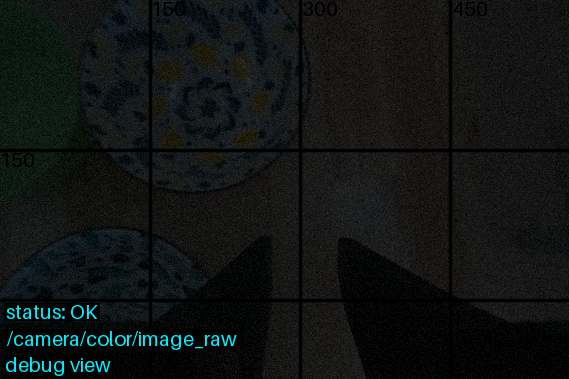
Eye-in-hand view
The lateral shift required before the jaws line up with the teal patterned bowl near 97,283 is 11 cm to the left.
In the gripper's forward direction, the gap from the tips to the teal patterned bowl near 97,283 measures 7 cm.
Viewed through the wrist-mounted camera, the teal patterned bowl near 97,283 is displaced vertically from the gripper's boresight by 6 cm down.
